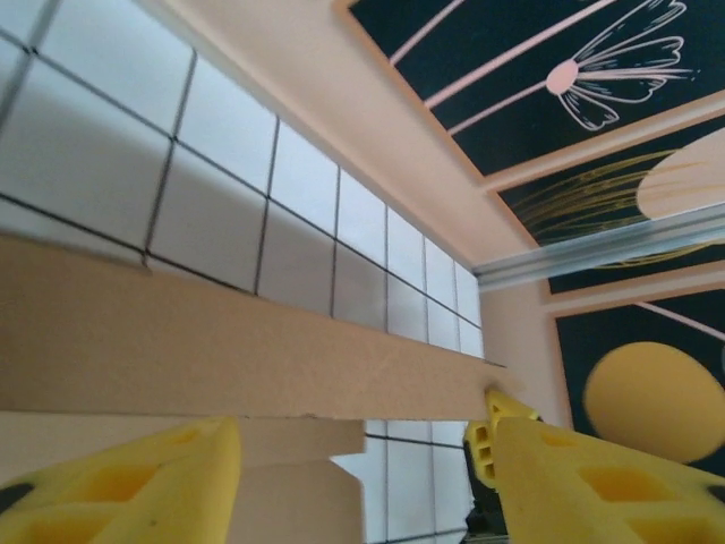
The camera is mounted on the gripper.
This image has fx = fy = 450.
How far back from the lens is point column 48, row 277?
A: 0.118 metres B: 0.019 metres C: 0.065 metres D: 0.035 metres
A

How far back from the lens is point column 482, row 418?
A: 0.306 metres B: 0.670 metres
A

How far back from the lens is point column 134, row 67?
A: 0.664 metres B: 1.306 metres C: 2.569 metres D: 0.337 metres
D

